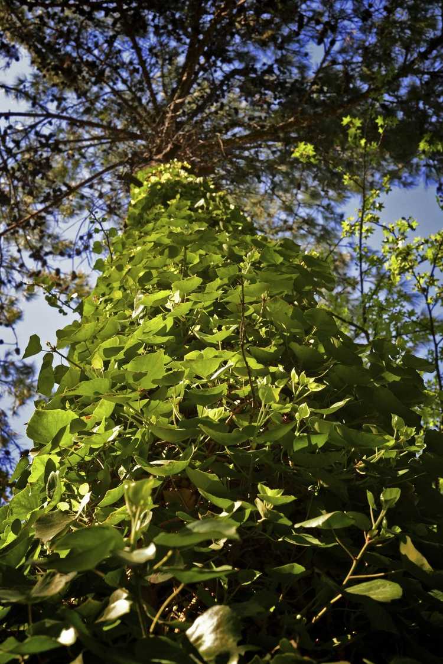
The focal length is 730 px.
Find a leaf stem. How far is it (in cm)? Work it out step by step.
Pixel: (165, 606)
Endpoints: (149, 632), (181, 583)
Size in pixels = sqrt((181 - 149)^2 + (632 - 583)^2) = 59 px
Actual size: about 6.0 cm
Distance from the camera = focal length * actual size / size in pixels = 730 * 6.0 / 59 = 74.2 cm
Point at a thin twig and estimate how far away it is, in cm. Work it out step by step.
Pixel: (243, 339)
Endpoints: (240, 275), (253, 405)
Size in pixels = sqrt((253 - 240)^2 + (405 - 275)^2) = 131 px
Actual size: about 20.2 cm
Distance from the camera = focal length * actual size / size in pixels = 730 * 20.2 / 131 = 112.6 cm
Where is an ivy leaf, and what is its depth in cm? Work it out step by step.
Pixel: (377, 590)
Endpoints: (345, 589), (403, 591)
Size in pixels = sqrt((403 - 345)^2 + (591 - 589)^2) = 58 px
Actual size: about 6.3 cm
Distance from the camera = focal length * actual size / size in pixels = 730 * 6.3 / 58 = 79.3 cm
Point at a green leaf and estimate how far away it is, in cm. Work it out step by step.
Pixel: (199, 533)
Endpoints: (154, 541), (238, 524)
Size in pixels = sqrt((238 - 154)^2 + (541 - 524)^2) = 86 px
Actual size: about 7.8 cm
Distance from the camera = focal length * actual size / size in pixels = 730 * 7.8 / 86 = 66.2 cm
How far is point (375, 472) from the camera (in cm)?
104.4
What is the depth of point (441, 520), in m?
1.06
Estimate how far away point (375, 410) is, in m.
1.18
